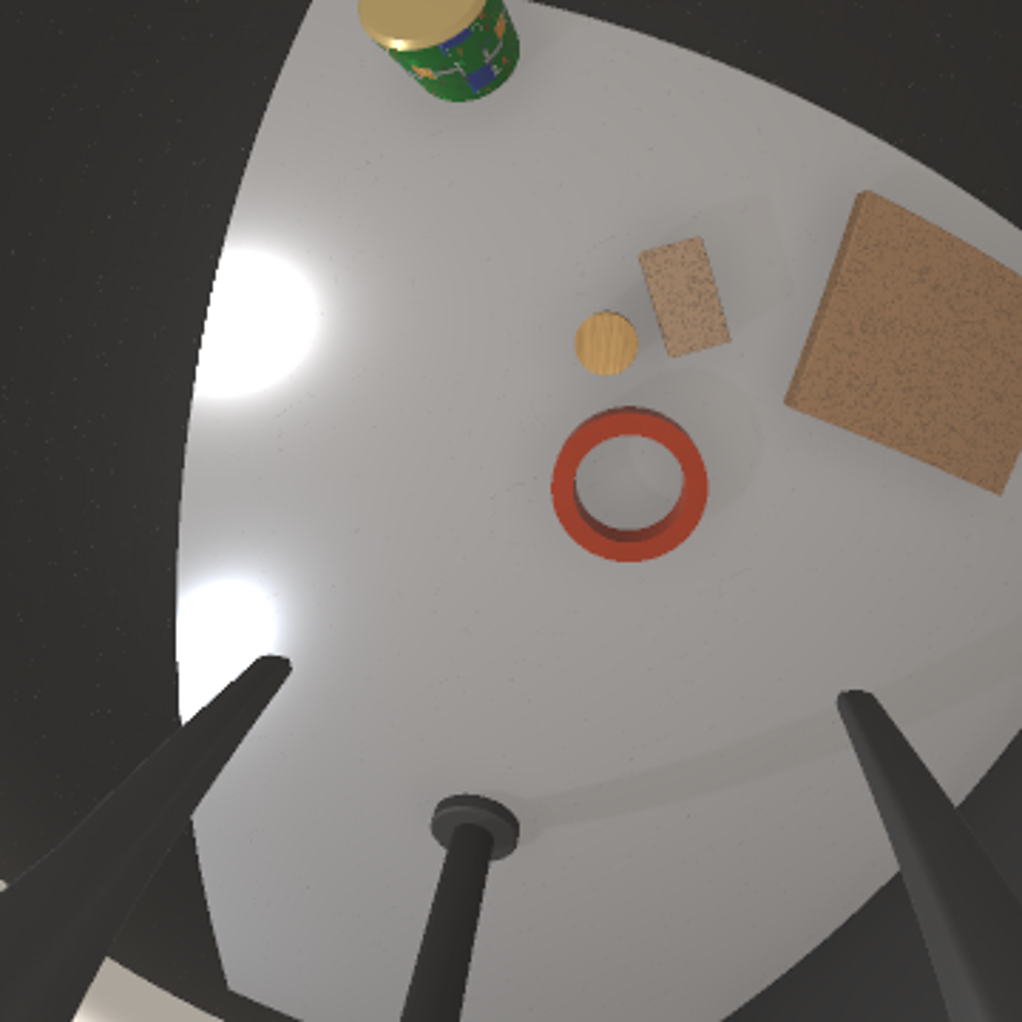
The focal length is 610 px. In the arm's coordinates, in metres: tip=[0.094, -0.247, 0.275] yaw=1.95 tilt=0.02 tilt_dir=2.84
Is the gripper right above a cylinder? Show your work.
Cylinder: pixel (606, 344)
Going straight down, the gripper lands at: (602, 394)
Offset right in the image ≈ 0.003 m
Offset up in the image ≈ 0.037 m
Image right, in the arm's axes = (cos(yaw), sin(yaw)) = (cos(1.95), sin(1.95)) = (-0.370, 0.929)
Image up, in the arm's axes = (-sin(yaw), cos(yaw)) = (-0.929, -0.370)
Move = offset right * image right + offset up * image up = 0.003 * (-0.370, 0.929) + 0.037 * (-0.929, -0.370) = (-0.035, -0.011) m
Goal = tip + move = (0.094, -0.247) + (-0.035, -0.011) = (0.059, -0.258) m
Distance to move = sqrt((-0.035)^2 + (-0.011)^2) = 0.037 m
Lined up (within 0.02 m)? 0.037 >= 0.02, so no
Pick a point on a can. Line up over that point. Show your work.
Can: pixel (447, 44)
Going straight down, the gripper lands at: (602, 394)
Offset right in the image ≈ -0.083 m
Offset up in the image ≈ 0.207 m
Image right, in the arm's axes = (cos(yaw), sin(yaw)) = (cos(1.95), sin(1.95)) = (-0.370, 0.929)
Image up, in the arm's axes = (-sin(yaw), cos(yaw)) = (-0.929, -0.370)
Move = offset right * image right + offset up * image up = -0.083 * (-0.370, 0.929) + 0.207 * (-0.929, -0.370) = (-0.162, -0.154) m
Goal = tip + move = (0.094, -0.247) + (-0.162, -0.154) = (-0.068, -0.401) m
Distance to move = sqrt((-0.162)^2 + (-0.154)^2) = 0.224 m
Lined up before moving (within 0.02 m)? 0.224 >= 0.02, so no
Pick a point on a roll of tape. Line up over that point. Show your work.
Roll of tape: pixel (637, 537)
Going straight down, the gripper lands at: (602, 394)
Offset right in the image ≈ 0.028 m
Offset up in the image ≈ -0.097 m
Image right, in the arm's axes = (cos(yaw), sin(yaw)) = (cos(1.95), sin(1.95)) = (-0.370, 0.929)
Image up, in the arm's axes = (-sin(yaw), cos(yaw)) = (-0.929, -0.370)
Move = offset right * image right + offset up * image up = 0.028 * (-0.370, 0.929) + (-0.097) * (-0.929, -0.370) = (0.080, 0.062) m
Goal = tip + move = (0.094, -0.247) + (0.080, 0.062) = (0.174, -0.185) m
Distance to move = sqrt(0.080^2 + 0.062^2) = 0.101 m
Lined up before moving (within 0.02 m)? 0.101 >= 0.02, so no
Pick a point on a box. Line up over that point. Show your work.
Box: pixel (685, 296)
Going straight down, the gripper lands at: (602, 394)
Offset right in the image ≈ 0.051 m
Offset up in the image ≈ 0.069 m
Image right, in the arm's axes = (cos(yaw), sin(yaw)) = (cos(1.95), sin(1.95)) = (-0.370, 0.929)
Image up, in the arm's axes = (-sin(yaw), cos(yaw)) = (-0.929, -0.370)
Move = offset right * image right + offset up * image up = 0.051 * (-0.370, 0.929) + 0.069 * (-0.929, -0.370) = (-0.083, 0.022) m
Goal = tip + move = (0.094, -0.247) + (-0.083, 0.022) = (0.011, -0.225) m
Distance to move = sqrt((-0.083)^2 + 0.022^2) = 0.086 m
Lined up before moving (within 0.02 m)? 0.086 >= 0.02, so no
